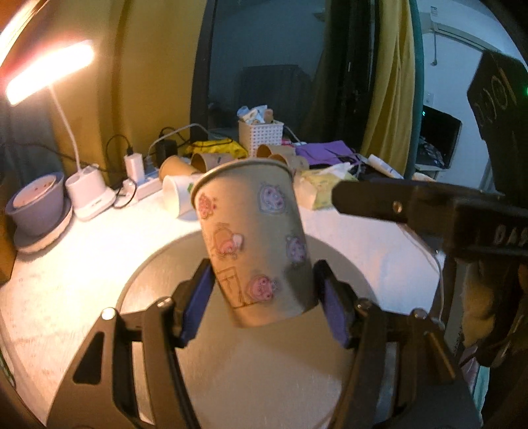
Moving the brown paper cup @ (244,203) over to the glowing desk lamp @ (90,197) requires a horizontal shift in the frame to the left.
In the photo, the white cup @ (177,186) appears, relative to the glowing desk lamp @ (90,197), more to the right.
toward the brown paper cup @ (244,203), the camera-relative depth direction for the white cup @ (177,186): closer
